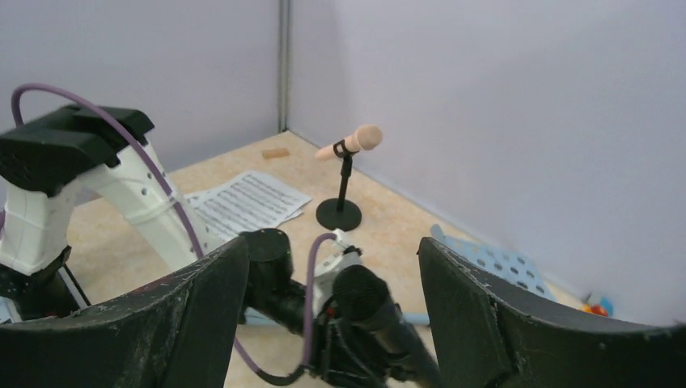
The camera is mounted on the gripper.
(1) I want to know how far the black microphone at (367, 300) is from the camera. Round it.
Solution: Somewhere near 0.30 metres.
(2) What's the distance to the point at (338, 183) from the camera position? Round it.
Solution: Estimated at 0.98 metres.
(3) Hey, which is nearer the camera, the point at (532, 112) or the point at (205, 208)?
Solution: The point at (532, 112), I think.
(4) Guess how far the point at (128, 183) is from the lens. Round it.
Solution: Roughly 0.35 metres.
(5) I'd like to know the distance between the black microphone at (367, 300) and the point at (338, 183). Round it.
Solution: approx 0.69 metres
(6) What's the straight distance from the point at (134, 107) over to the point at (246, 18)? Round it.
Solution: It's about 0.38 metres.
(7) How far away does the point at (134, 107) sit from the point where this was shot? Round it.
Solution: 0.84 metres from the camera.
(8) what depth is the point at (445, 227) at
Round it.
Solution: The camera is 0.88 metres from the point at (445, 227).
